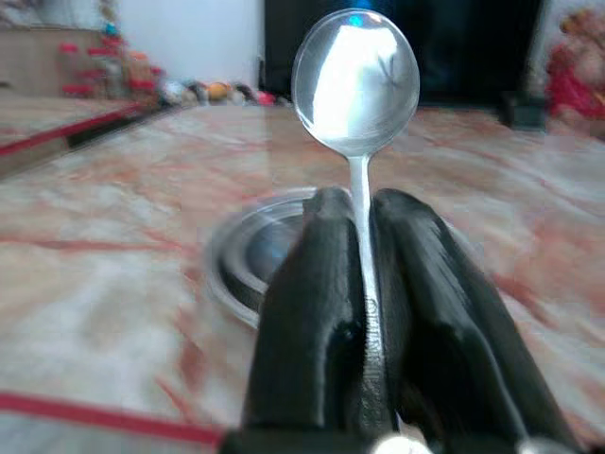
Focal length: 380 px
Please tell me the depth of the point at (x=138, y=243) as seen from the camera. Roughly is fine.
34 cm
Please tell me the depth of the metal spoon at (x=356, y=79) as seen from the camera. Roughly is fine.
12 cm
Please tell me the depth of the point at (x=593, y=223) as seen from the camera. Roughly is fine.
41 cm
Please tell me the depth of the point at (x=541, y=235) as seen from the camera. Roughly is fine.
38 cm
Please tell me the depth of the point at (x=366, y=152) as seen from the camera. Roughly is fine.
12 cm
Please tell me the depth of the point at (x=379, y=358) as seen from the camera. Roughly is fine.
7 cm
